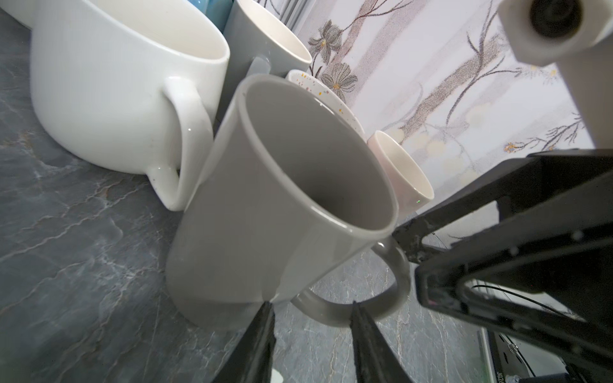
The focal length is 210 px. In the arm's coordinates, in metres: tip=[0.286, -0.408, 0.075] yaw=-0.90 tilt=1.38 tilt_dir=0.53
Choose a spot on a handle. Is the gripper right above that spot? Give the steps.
Handle: at (162, 182)
Where the gripper would land: (248, 352)
Gap right in the image ~ -0.086 m
Gap up in the image ~ 0.072 m
Image right, in the arm's axes = (cos(yaw), sin(yaw)) = (cos(-0.90), sin(-0.90)) = (0.622, -0.783)
Image up, in the arm's axes = (-sin(yaw), cos(yaw)) = (0.783, 0.622)
Move = gap right * image right + gap up * image up = -0.086 * (0.622, -0.783) + 0.072 * (0.783, 0.622) = (0.003, 0.112) m
New position = tip + move = (0.286, -0.408) + (0.003, 0.112) = (0.289, -0.296) m
Length of the move = sqrt(0.003**2 + 0.112**2) = 0.112 m
Lined up (within 0.02 m)? 0.112 >= 0.02, so no
